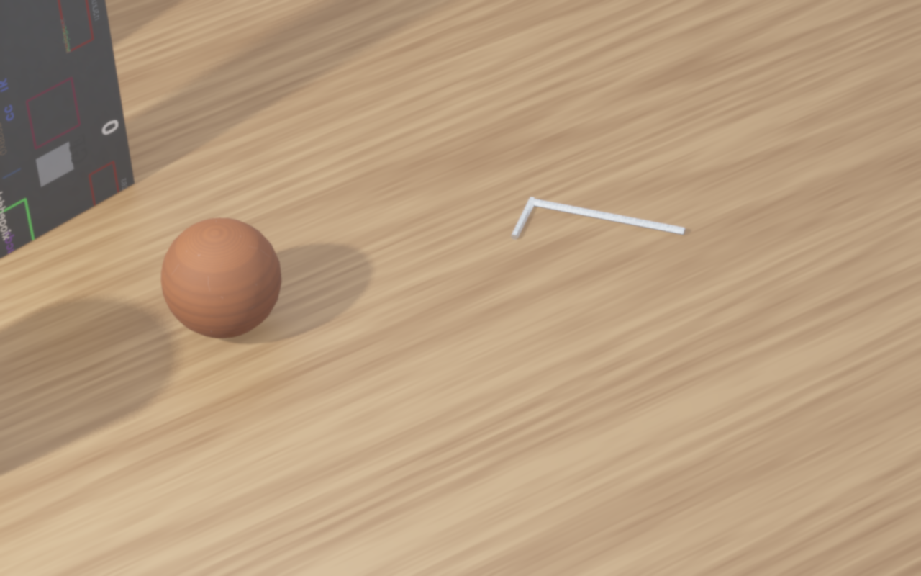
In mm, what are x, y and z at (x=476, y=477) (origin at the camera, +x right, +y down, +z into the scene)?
(7, 84, 1159)

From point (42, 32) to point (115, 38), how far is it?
0.618 ft

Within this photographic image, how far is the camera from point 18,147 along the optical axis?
1.250 meters

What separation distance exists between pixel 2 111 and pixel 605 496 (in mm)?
342

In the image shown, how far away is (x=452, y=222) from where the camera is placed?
128.8 centimetres

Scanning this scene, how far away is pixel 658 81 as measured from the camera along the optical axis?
136.5 centimetres

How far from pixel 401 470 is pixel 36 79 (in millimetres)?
262

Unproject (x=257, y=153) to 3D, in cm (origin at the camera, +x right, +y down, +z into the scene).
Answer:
(-10.4, -6.9, 133.3)

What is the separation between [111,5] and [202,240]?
27.9 cm

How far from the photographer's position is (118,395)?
3.958 feet

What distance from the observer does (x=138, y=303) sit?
1.253m

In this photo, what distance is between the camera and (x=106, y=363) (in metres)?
1.222

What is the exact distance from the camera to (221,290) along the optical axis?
3.917ft

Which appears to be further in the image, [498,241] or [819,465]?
[498,241]

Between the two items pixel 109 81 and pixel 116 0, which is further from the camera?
pixel 116 0

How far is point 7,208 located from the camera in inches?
49.83

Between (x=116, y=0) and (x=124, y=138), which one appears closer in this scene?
(x=124, y=138)

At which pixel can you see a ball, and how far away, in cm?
[221, 278], 119.3 cm
